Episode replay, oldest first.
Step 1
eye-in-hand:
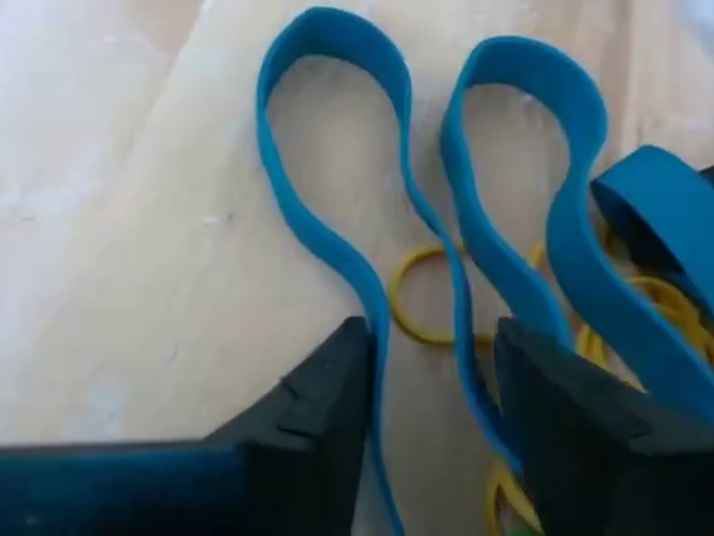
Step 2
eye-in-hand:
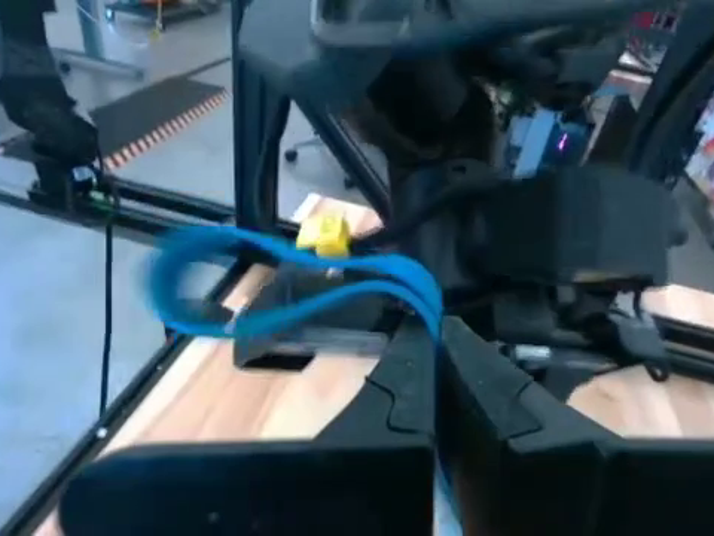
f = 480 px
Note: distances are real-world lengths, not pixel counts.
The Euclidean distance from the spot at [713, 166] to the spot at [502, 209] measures one hundred eighteen inches.
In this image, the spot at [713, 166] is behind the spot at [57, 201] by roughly seventy-four inches.
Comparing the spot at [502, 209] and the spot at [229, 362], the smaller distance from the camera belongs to the spot at [502, 209].
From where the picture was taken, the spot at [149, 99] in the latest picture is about one hundred seventeen inches away.
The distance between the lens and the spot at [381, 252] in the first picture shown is four inches.
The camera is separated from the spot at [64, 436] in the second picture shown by forty-six inches.
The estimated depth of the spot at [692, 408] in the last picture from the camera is seventeen inches.
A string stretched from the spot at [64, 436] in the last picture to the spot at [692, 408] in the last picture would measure fifty inches.
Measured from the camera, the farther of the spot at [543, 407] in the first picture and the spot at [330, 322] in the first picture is the spot at [330, 322] in the first picture.
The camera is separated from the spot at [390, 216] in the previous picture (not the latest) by four inches.
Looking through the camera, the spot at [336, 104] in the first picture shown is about four inches away.
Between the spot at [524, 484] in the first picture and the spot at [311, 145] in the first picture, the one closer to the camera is the spot at [524, 484] in the first picture.
